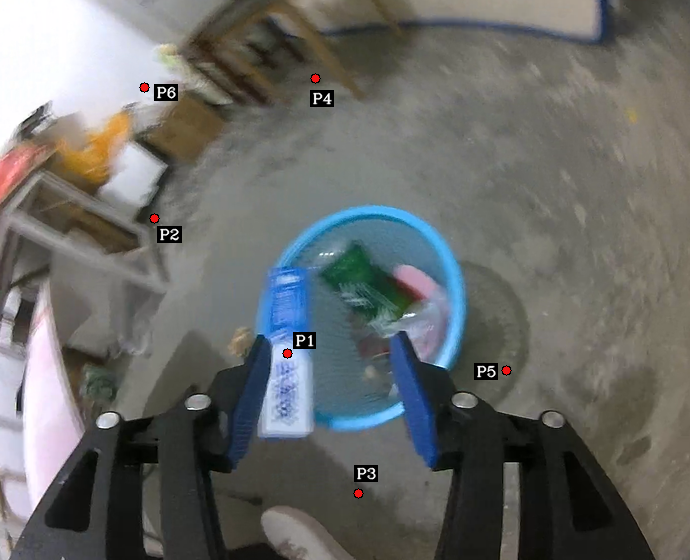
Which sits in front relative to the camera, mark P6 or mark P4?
mark P4
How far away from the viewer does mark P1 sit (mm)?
roughly 294 mm
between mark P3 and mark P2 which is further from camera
mark P2
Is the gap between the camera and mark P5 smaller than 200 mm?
no
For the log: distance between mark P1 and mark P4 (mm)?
roughly 1052 mm
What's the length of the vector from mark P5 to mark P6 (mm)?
roughly 2243 mm
